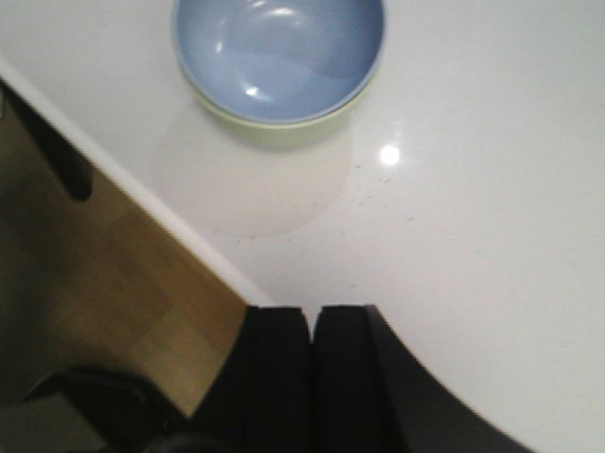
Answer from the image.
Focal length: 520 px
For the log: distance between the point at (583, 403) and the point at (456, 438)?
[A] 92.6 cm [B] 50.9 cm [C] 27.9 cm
[C] 27.9 cm

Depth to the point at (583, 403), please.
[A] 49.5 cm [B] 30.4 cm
[B] 30.4 cm

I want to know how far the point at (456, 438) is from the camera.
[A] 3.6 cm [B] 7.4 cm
[B] 7.4 cm

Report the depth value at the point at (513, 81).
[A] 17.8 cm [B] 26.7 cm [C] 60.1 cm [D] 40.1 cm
[D] 40.1 cm

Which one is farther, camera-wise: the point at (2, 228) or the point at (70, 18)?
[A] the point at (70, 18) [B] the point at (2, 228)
[B] the point at (2, 228)

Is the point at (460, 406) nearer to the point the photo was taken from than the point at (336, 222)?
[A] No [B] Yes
[B] Yes

